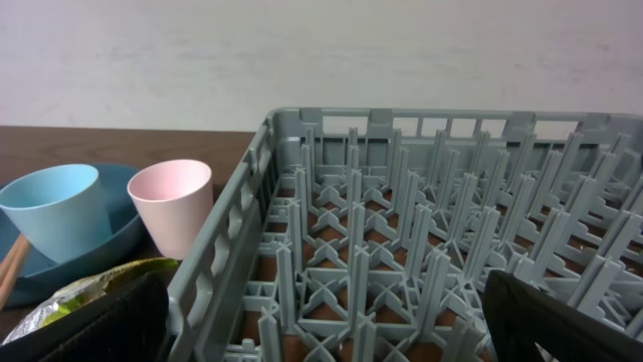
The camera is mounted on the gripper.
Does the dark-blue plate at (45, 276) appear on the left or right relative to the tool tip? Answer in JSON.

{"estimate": "left"}

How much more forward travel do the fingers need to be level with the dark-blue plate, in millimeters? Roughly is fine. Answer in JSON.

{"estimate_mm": 130}

